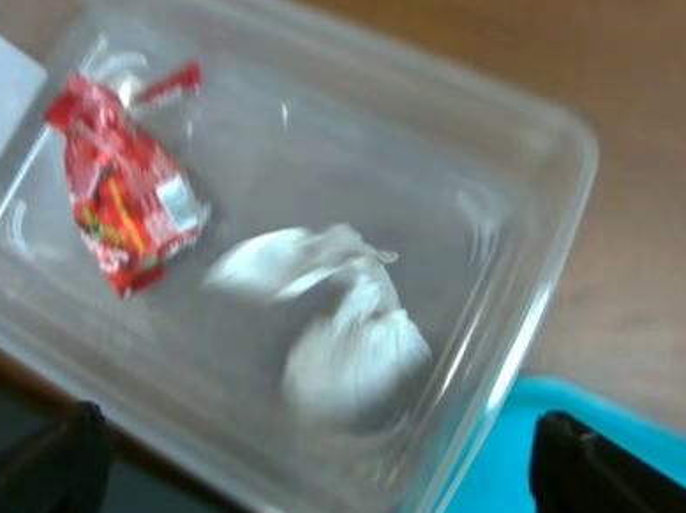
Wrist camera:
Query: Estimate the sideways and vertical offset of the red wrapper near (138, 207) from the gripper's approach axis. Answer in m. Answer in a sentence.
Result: To center the red wrapper near (138, 207) on the tool axis, the gripper moves 0.104 m to the left and 0.058 m down.
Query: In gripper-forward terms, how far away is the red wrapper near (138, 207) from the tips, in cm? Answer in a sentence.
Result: Measured along the approach axis, the fingertips are short of the red wrapper near (138, 207) by 22.7 cm.
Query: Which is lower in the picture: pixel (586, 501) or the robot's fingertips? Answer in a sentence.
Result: In the picture, pixel (586, 501) appears lower than the robot's fingertips.
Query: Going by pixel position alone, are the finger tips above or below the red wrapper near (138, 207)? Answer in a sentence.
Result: The finger tips appear below the red wrapper near (138, 207) in the frame.
